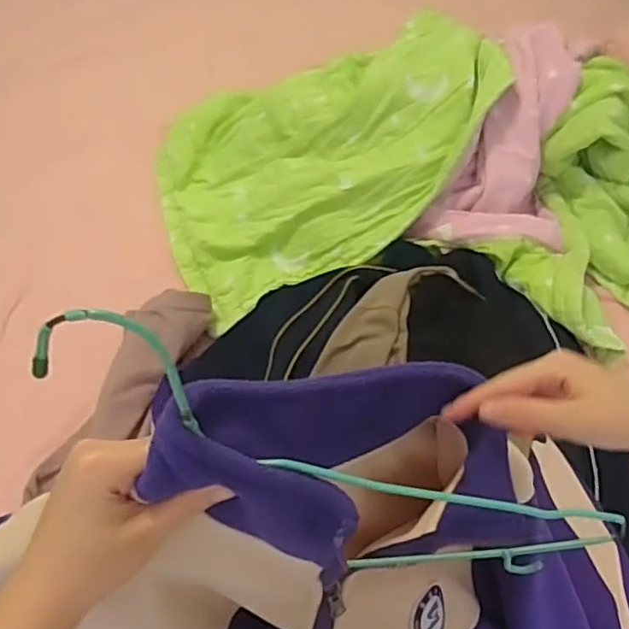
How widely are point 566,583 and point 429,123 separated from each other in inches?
30.60

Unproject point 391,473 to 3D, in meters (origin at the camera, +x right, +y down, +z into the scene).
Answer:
(0.058, 0.118, 0.456)

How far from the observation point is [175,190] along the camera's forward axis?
4.031ft

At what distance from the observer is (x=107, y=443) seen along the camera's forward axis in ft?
1.010

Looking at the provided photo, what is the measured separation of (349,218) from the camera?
106.7 centimetres

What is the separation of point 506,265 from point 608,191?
26.3 cm

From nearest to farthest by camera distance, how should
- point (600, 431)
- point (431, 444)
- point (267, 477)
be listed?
point (267, 477) < point (600, 431) < point (431, 444)

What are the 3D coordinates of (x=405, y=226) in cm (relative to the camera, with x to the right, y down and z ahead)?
(15.3, -14.0, 106.3)

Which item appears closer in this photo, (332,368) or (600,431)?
(600,431)

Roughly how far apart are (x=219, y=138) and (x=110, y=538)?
104.9 centimetres

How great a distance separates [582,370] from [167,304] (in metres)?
0.719

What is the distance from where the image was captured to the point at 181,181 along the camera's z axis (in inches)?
48.54

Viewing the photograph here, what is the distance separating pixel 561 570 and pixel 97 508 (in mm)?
475

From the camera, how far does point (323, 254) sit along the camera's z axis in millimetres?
1094

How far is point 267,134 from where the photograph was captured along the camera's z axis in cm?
121.6

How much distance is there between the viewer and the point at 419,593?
1.573ft

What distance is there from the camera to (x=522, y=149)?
42.19 inches

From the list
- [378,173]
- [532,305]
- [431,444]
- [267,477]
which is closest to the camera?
[267,477]

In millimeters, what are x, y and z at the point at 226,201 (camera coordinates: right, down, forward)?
(-146, -190, 1179)

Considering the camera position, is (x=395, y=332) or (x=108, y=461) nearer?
(x=108, y=461)

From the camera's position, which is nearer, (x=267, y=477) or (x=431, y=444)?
(x=267, y=477)

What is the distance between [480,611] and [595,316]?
580 millimetres

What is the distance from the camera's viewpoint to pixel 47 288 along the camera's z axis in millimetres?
1142
